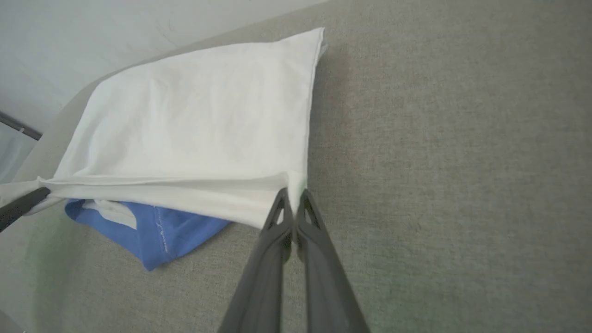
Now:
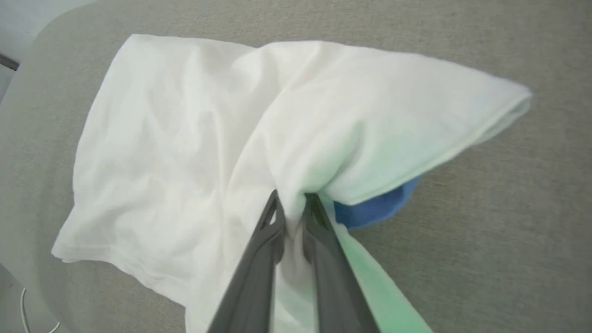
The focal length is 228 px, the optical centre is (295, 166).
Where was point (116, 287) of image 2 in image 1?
[140, 281]
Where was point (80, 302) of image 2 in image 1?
[92, 311]
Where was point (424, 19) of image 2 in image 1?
[429, 11]
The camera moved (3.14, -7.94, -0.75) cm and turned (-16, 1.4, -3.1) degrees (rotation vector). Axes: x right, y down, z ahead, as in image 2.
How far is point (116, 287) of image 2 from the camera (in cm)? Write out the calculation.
Match in image 1: (140, 281)
Lens distortion: too large to triangulate
Depth by eye ≈ 20.7 cm
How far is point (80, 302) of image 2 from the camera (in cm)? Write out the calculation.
Match in image 1: (92, 311)
Lens distortion: too large to triangulate
Depth by eye ≈ 22.5 cm
